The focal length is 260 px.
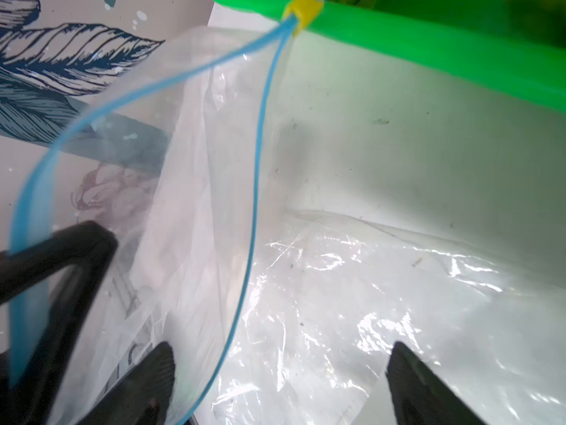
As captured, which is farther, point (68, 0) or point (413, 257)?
point (68, 0)

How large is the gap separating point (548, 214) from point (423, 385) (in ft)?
0.46

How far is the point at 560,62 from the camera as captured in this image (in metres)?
0.08

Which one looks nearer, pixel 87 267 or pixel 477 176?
pixel 87 267

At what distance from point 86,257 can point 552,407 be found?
0.23m

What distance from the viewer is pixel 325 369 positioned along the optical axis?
22.1 centimetres

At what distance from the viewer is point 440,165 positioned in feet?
0.61

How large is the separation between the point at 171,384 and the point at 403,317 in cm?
15.6

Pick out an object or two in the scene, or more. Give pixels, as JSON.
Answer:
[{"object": "free track", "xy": [254, 185]}]

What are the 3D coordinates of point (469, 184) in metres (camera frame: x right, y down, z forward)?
(0.122, -0.017, 0.173)

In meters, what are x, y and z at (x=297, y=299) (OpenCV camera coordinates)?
(0.014, 0.076, 0.247)

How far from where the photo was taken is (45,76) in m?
0.38

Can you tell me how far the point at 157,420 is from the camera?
0.09m

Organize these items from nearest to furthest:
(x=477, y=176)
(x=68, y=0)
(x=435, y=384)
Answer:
(x=435, y=384) → (x=477, y=176) → (x=68, y=0)

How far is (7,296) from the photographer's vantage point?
0.271 feet

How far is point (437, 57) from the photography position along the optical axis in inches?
4.15

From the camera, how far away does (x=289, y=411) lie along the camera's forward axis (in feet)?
0.79

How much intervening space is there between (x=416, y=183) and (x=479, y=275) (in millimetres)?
68
